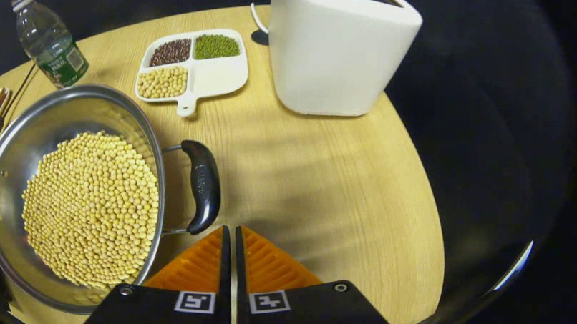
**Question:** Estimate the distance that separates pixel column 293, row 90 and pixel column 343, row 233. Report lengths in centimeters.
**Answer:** It comes to 18.2 centimetres.

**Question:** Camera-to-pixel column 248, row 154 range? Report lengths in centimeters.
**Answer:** I'd estimate 25.3 centimetres.

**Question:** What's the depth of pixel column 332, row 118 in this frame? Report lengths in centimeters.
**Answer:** The depth is 29.1 centimetres.

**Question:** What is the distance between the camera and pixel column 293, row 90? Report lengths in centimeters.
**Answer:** That's 24.1 centimetres.

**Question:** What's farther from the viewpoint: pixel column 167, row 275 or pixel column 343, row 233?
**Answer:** Farther: pixel column 343, row 233

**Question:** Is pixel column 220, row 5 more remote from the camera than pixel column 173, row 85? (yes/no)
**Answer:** yes

